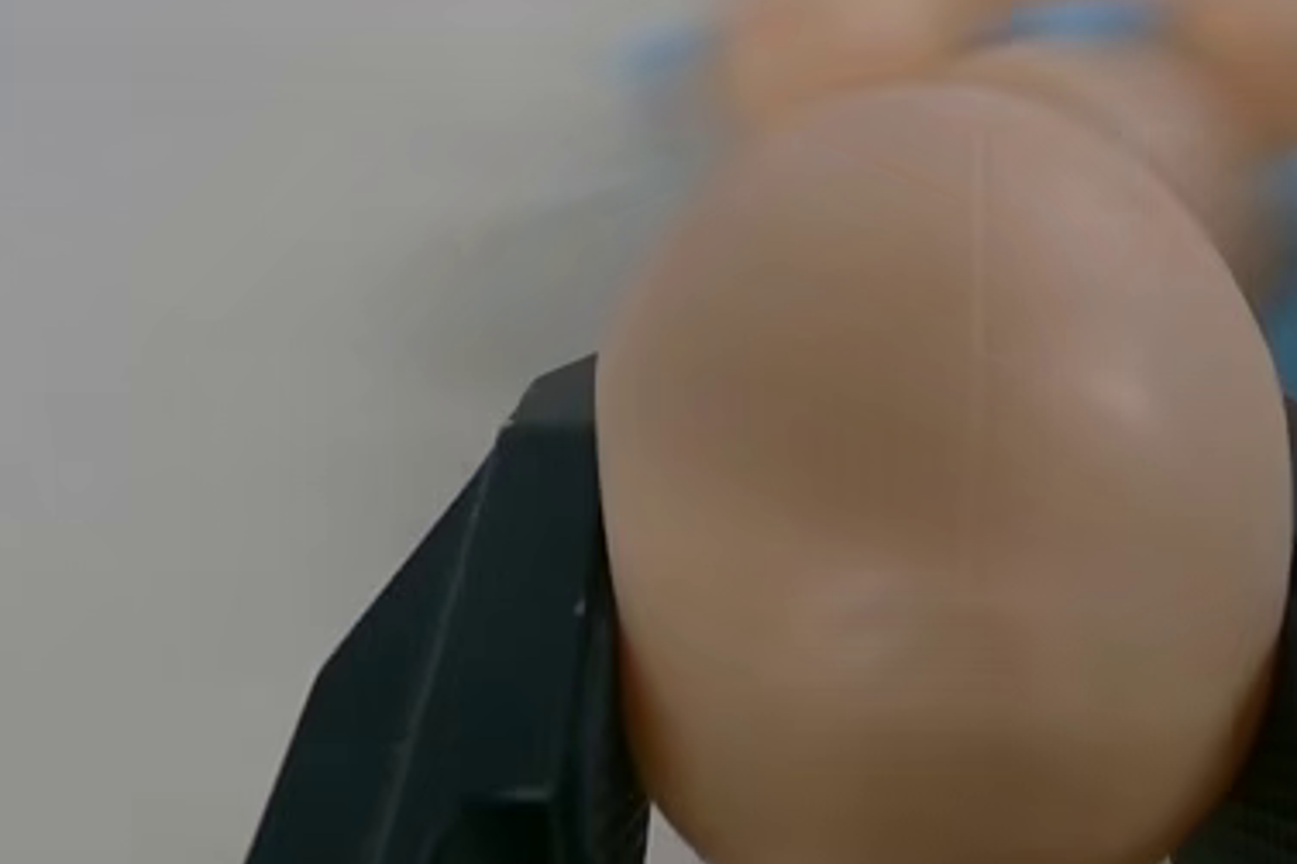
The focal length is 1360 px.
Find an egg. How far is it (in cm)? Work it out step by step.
Pixel: (947, 432)
Edge pixels: (607, 521), (1288, 521)
Apparent size = 1288 - 607 = 681 px
Real size ≈ 3.2 cm
Depth = focal length · real size / apparent size = 1360 · 3.2 / 681 = 6.4 cm
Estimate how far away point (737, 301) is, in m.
0.064
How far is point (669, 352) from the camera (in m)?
0.066
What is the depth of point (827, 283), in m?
0.063
